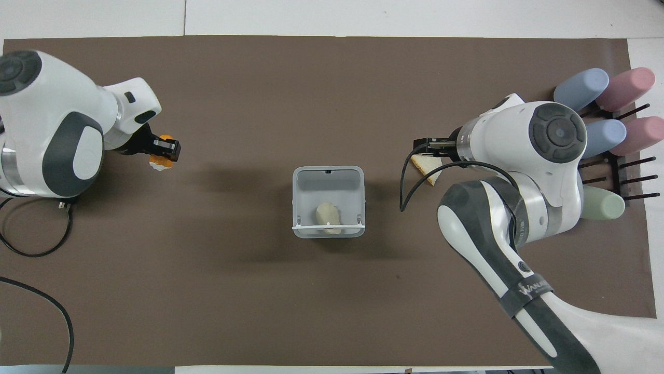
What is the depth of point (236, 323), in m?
0.819
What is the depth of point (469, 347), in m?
0.816
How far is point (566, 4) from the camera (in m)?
0.914
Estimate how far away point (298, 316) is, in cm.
82.0
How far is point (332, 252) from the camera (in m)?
0.843
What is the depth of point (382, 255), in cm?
84.1
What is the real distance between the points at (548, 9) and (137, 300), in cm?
123.9
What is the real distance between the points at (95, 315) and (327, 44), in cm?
84.5
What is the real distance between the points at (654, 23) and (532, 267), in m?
0.693
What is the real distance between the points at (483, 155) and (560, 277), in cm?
53.4
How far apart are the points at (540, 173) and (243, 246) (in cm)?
64.2
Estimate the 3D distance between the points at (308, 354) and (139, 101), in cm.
62.9
